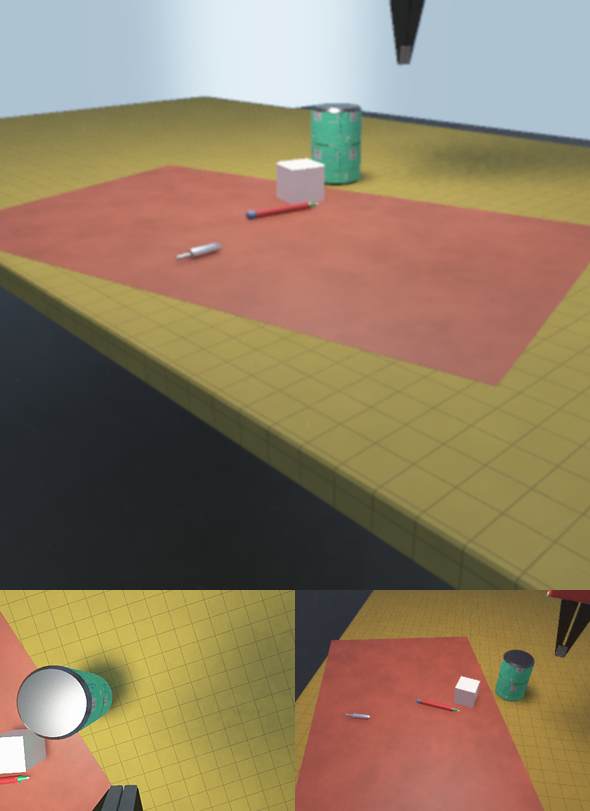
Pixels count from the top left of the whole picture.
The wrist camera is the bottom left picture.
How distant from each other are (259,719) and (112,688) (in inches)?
9.35

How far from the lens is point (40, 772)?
295 mm

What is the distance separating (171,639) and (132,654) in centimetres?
6.4

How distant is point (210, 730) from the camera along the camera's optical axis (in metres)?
0.288

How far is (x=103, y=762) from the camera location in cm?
29.4

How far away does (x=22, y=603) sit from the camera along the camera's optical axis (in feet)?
0.905

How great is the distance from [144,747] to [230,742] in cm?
13.6

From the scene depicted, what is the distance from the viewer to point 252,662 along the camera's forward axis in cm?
28.0

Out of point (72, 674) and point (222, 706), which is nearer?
point (72, 674)

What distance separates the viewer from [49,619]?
27.7cm

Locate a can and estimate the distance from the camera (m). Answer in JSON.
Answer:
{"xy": [62, 701], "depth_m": 0.176}

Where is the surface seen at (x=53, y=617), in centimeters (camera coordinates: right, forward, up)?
(-14.5, 27.7, 12.8)

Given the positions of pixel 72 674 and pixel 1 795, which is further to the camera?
pixel 1 795

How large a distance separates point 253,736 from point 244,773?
0.200ft

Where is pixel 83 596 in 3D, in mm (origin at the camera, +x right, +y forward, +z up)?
(-99, 274, 161)

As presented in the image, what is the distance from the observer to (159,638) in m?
0.278

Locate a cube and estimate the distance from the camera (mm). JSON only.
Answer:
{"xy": [15, 751], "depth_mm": 244}

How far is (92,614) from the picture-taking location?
27.6 cm
